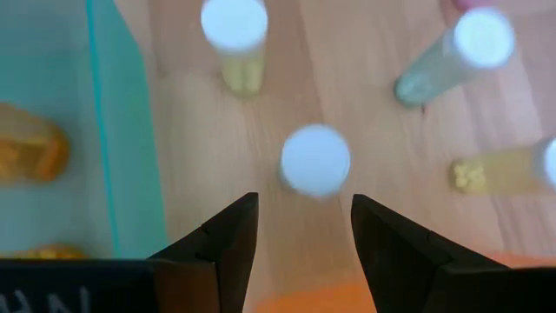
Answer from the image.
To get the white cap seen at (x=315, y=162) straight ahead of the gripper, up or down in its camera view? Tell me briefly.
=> The answer is up.
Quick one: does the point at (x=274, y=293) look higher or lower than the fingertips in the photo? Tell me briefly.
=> The point at (x=274, y=293) is lower in the photo.
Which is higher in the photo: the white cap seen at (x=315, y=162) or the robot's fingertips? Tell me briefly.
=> In the photo, the white cap seen at (x=315, y=162) appears higher than the robot's fingertips.
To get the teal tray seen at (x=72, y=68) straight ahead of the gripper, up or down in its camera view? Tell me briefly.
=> The answer is up.
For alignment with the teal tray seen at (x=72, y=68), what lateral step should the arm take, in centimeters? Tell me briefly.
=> Estimate: 13.3 cm to the left.
